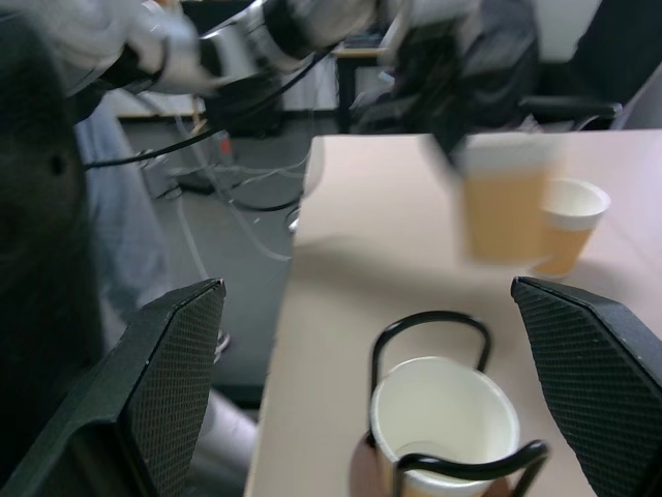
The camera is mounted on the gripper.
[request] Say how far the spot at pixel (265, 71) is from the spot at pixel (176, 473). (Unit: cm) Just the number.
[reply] 40
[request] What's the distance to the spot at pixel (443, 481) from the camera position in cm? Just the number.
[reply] 19
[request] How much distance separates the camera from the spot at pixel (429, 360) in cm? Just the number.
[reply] 23
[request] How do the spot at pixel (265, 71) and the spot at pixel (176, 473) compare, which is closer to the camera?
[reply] spot at pixel (176, 473)
